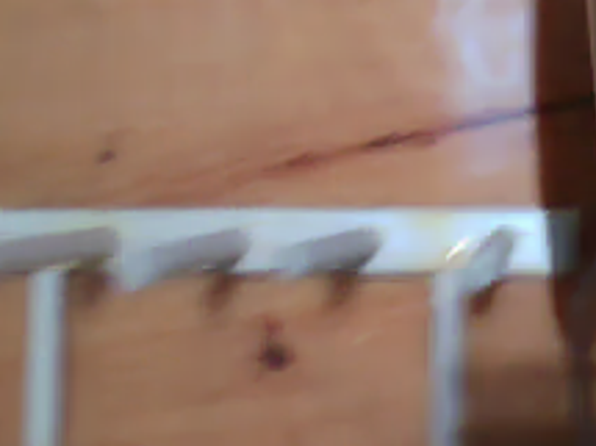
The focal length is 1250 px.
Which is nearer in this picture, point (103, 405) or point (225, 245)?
point (225, 245)

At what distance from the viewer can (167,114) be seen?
0.43m

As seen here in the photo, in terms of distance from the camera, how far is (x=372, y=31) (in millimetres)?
410

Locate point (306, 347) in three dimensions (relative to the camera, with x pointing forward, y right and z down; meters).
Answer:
(0.417, 0.003, 0.041)

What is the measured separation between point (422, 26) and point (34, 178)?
140 mm

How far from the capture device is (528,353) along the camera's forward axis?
40.1 centimetres

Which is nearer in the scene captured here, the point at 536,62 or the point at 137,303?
the point at 536,62

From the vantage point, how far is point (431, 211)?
0.41 meters

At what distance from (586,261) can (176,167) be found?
0.457ft

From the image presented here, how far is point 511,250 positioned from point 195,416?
12.3cm

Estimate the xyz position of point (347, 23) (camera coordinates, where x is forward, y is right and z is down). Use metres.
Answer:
(0.412, 0.016, -0.065)

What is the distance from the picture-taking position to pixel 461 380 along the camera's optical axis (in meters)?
0.40

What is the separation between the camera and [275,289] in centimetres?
41.9

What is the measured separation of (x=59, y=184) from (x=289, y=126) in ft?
0.26

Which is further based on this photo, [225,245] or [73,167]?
[73,167]

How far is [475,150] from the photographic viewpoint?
403 mm

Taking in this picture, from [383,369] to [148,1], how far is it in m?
0.14

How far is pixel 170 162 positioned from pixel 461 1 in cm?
11.0

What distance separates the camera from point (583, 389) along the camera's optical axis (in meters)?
0.40

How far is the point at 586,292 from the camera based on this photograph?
0.40m

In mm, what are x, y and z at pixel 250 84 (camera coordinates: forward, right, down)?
(419, -15, -46)
